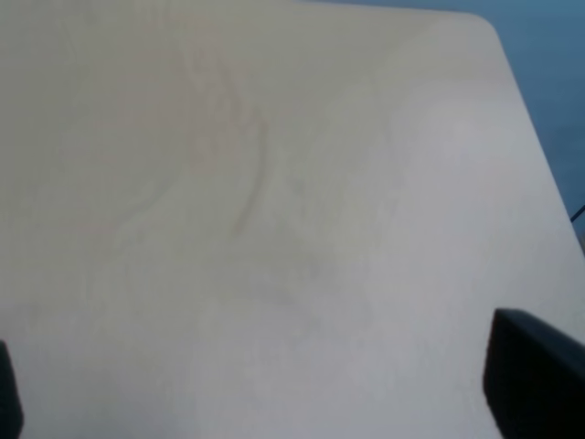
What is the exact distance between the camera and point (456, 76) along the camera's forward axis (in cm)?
54.7

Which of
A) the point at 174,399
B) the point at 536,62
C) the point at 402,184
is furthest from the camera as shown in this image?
the point at 536,62

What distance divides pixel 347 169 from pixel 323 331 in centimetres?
14.9

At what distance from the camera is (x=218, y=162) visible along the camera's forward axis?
18.22 inches

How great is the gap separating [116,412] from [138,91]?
285 millimetres

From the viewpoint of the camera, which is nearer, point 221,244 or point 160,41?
point 221,244

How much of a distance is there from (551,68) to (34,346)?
66.8cm

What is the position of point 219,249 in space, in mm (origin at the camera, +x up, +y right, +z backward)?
(-13, -58, -416)

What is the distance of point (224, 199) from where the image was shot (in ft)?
1.448

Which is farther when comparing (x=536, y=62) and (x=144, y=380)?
(x=536, y=62)

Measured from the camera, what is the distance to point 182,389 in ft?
1.166

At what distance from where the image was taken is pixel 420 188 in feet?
1.524

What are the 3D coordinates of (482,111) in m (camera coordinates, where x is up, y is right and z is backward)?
(0.111, 0.170, -0.522)

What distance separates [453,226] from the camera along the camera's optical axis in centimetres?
44.5

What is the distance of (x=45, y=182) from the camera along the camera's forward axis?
43.6cm

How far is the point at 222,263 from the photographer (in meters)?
0.410

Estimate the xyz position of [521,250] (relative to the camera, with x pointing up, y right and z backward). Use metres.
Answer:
(-0.015, 0.173, -0.437)

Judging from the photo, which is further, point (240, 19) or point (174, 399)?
point (240, 19)

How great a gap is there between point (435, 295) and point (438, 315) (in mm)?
16

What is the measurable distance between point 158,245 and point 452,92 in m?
0.310

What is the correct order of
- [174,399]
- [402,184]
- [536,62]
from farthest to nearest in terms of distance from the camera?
[536,62] → [402,184] → [174,399]

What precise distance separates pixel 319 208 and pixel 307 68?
0.547 ft

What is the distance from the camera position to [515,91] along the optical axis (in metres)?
0.540
